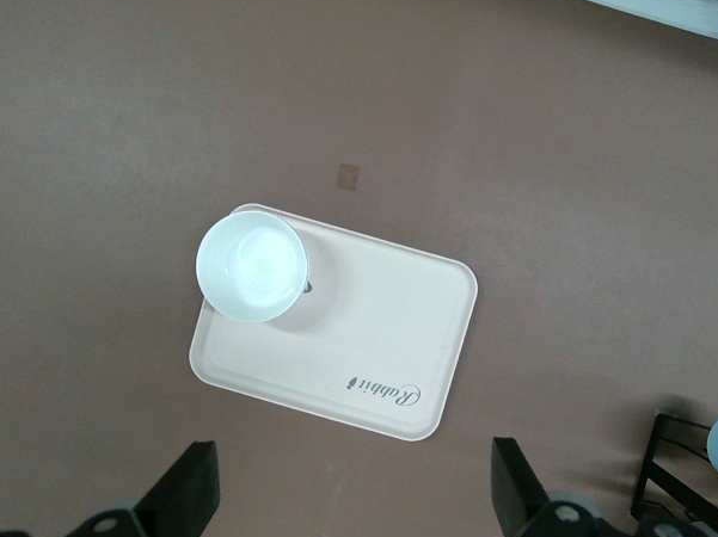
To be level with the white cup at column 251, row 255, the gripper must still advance 0.374 m.
